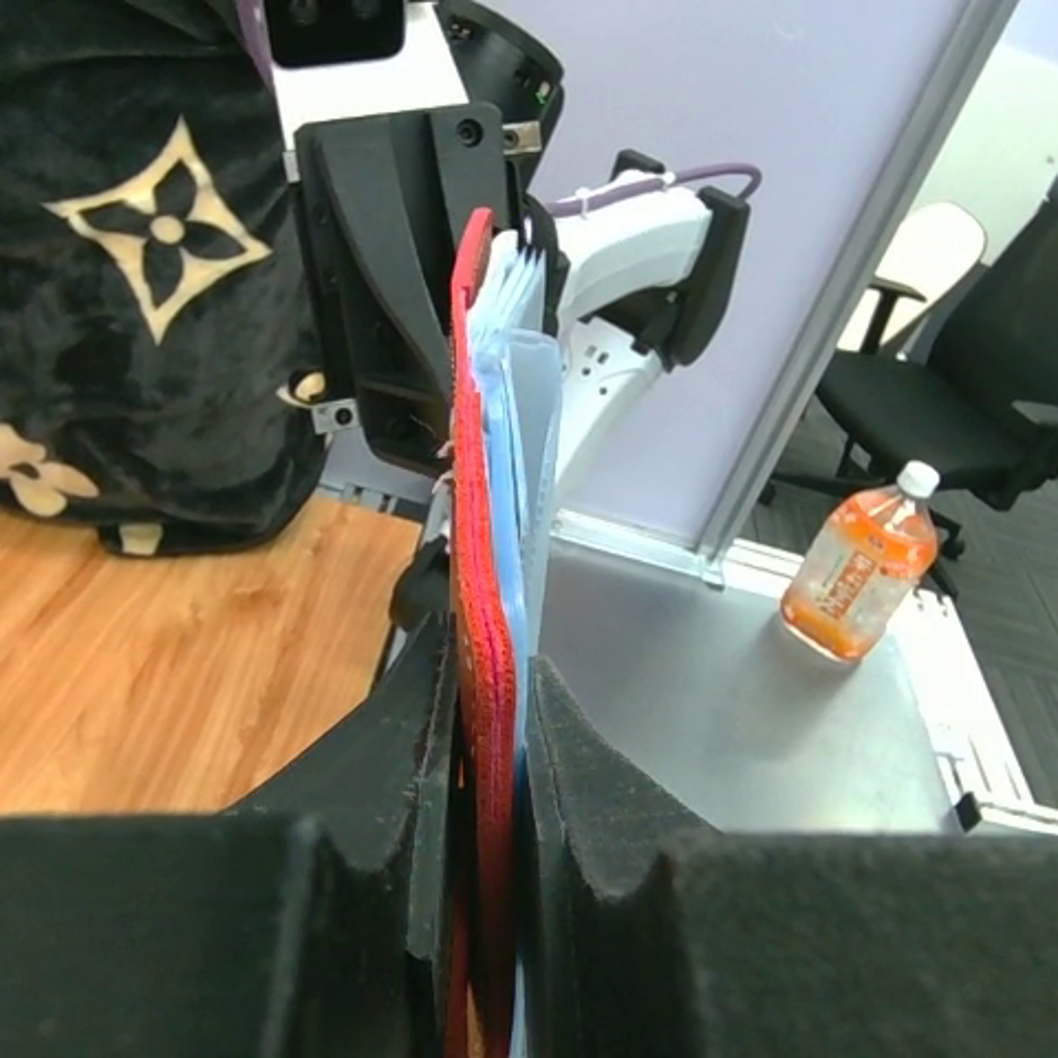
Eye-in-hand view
(1) need width of the orange bottle seen at (x=873, y=549)
[inches]
Solution: Approximately 3.8 inches
(2) how long the orange bottle seen at (x=873, y=549) is, in inches?
Solution: Approximately 8.0 inches
(3) I want to know how far the red cover seen at (x=490, y=717) is from the orange bottle seen at (x=873, y=549). [inches]
Solution: Approximately 32.5 inches
(4) What depth would a depth sensor at the camera report for the red cover seen at (x=490, y=717), in inches?
Solution: Approximately 4.1 inches
